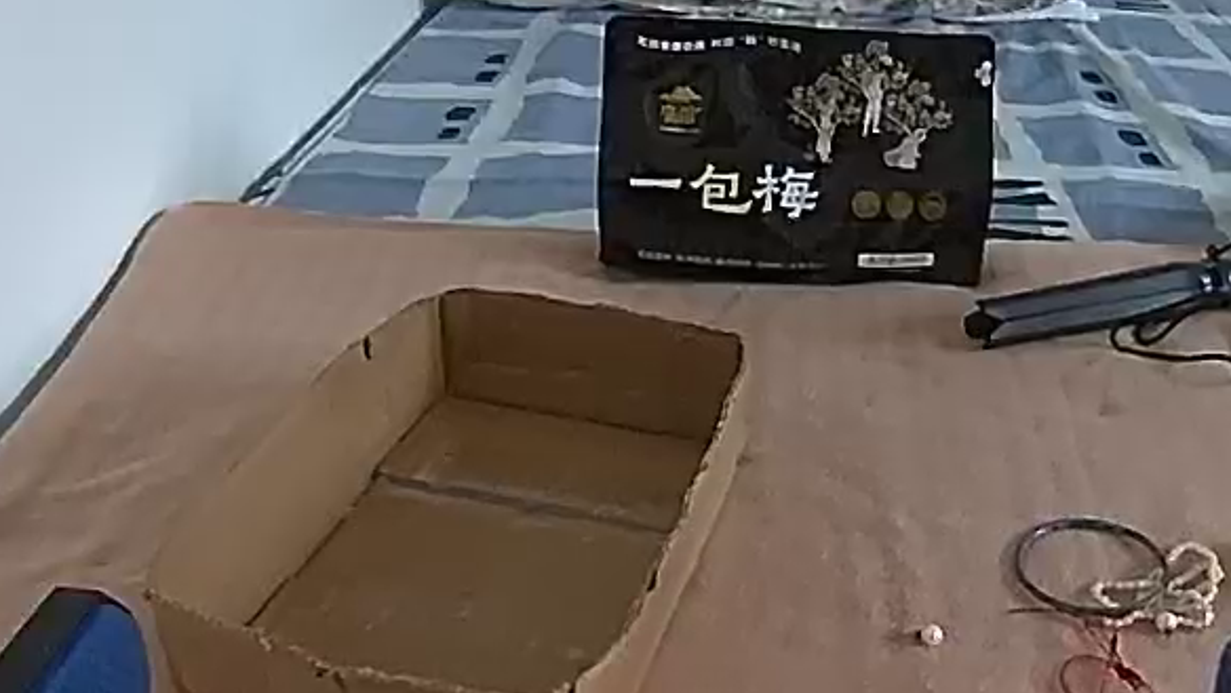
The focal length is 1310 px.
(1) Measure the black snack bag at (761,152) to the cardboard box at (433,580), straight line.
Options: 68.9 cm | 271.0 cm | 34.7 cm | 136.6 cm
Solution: 34.7 cm
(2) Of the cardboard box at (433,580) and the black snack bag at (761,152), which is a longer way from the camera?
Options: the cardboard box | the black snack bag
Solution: the black snack bag
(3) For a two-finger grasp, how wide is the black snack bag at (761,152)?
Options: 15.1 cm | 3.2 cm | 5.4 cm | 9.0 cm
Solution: 15.1 cm
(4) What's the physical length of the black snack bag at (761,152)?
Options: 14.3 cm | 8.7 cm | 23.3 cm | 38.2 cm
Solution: 23.3 cm
